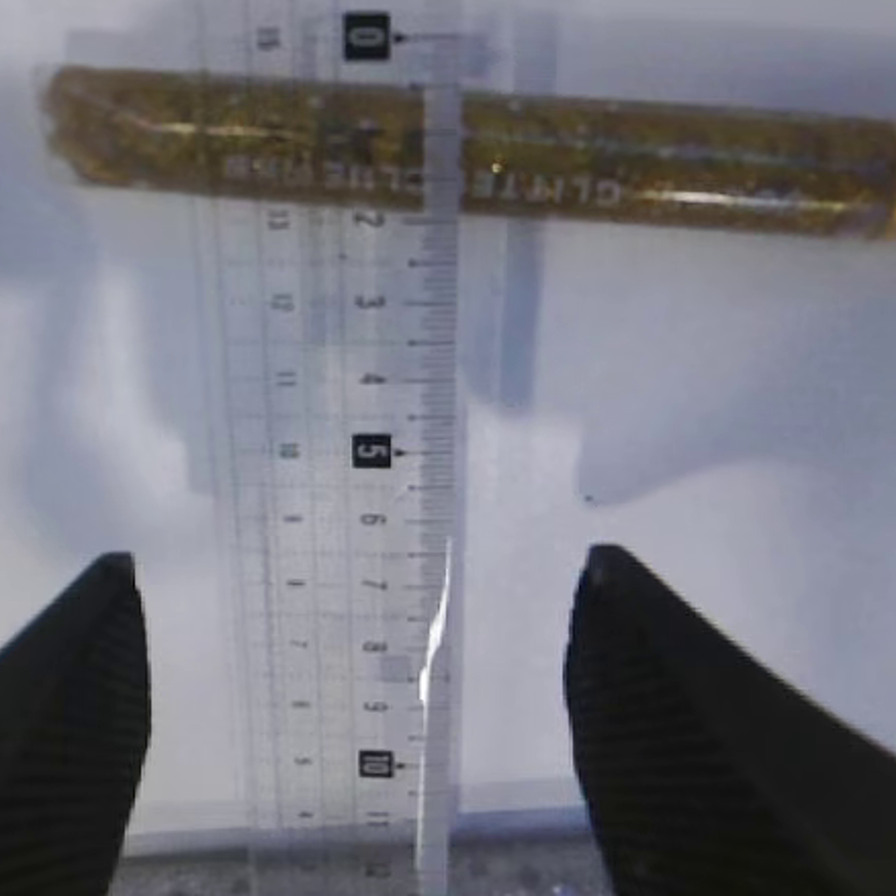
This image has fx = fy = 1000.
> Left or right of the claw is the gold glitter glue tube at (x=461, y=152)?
right
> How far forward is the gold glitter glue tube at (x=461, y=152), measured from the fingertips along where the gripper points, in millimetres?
17
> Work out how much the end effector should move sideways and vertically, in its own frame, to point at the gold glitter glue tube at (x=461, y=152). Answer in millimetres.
right: 13 and up: 48
